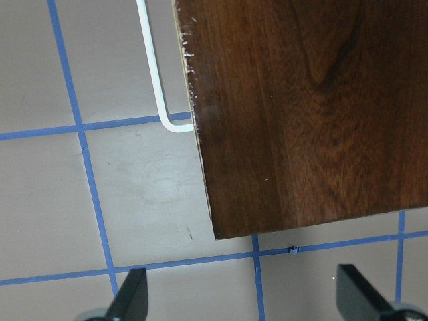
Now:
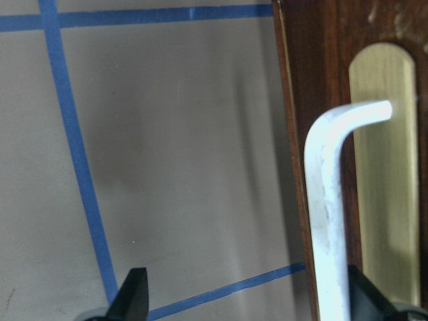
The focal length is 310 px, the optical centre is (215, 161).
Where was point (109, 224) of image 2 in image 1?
[72, 64]
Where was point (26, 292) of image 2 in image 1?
[31, 97]
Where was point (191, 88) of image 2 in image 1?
out of view
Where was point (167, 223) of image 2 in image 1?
[106, 68]
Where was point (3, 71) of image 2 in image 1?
out of view
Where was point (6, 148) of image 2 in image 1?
[20, 14]
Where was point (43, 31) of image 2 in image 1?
out of view
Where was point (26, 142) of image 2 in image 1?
[29, 11]
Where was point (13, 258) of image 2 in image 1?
[24, 76]
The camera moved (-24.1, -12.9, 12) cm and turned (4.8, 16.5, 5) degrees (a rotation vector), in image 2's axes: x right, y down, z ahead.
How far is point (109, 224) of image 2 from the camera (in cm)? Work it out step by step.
In image 1: (72, 64)
Lens distortion: small
With the camera's turn undone = (72, 64) rotated by (-4.8, -16.5, -5) degrees = (-60, 94)
Shift in x = -60 - 109 = -169 px
Pixels from centre = -60 - 215 = -275 px
Depth = (focal length * move right - pixels from centre * move ahead) / shift = (310 * (-24.1) - (-275) * 12) / (-169) = (-7471 - (-3300)) / (-169) = -4171 / (-169) = 24.7 cm
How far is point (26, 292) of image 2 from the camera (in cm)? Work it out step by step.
In image 1: (31, 97)
Lens distortion: small
With the camera's turn undone = (31, 97) rotated by (-4.8, -16.5, -5) degrees = (-121, 135)
Shift in y = 135 - 292 = -157 px
Pixels from centre = 135 - 161 = -26 px
Depth = (focal length * move down - pixels from centre * move ahead) / shift = (310 * (-12.9) - (-26) * 12) / (-157) = (-3999 - (-312)) / (-157) = -3687 / (-157) = 23.5 cm
